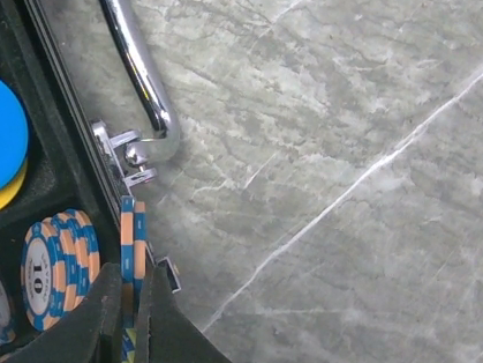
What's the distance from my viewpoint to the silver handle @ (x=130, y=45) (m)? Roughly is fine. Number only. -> 0.20
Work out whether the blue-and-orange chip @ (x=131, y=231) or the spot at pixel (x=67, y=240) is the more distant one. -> spot at pixel (x=67, y=240)
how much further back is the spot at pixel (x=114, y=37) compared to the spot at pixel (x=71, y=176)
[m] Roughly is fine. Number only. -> 0.04
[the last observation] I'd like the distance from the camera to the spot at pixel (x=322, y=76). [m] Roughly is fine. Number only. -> 0.23
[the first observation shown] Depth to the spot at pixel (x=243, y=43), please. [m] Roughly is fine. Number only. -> 0.22
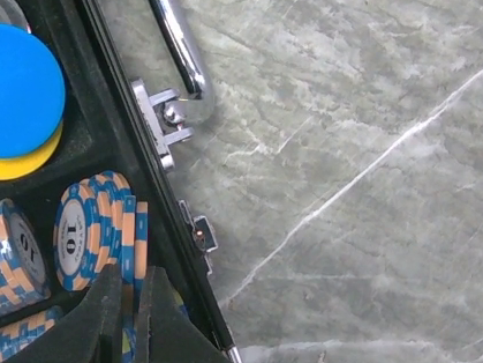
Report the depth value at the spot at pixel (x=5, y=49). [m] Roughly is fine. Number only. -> 0.18
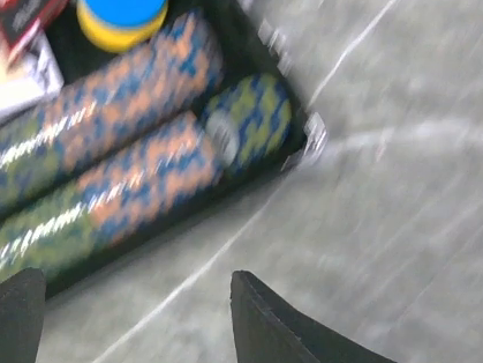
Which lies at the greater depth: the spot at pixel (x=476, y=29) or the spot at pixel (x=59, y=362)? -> spot at pixel (x=476, y=29)
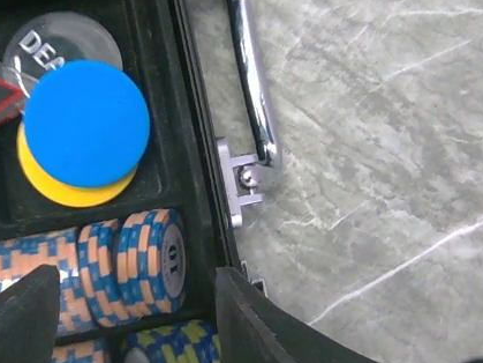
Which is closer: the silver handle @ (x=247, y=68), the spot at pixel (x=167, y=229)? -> spot at pixel (x=167, y=229)
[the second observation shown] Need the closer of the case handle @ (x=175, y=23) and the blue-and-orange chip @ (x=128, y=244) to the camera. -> blue-and-orange chip
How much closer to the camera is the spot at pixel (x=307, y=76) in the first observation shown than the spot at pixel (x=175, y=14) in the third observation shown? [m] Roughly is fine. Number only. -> 0.06
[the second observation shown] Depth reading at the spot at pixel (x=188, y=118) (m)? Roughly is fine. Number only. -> 0.19
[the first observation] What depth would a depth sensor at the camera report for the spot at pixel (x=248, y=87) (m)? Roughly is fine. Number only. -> 0.22
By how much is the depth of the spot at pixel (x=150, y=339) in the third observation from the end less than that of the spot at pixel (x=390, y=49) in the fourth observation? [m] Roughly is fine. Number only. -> 0.16
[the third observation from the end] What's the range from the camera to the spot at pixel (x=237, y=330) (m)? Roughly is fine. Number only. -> 0.22
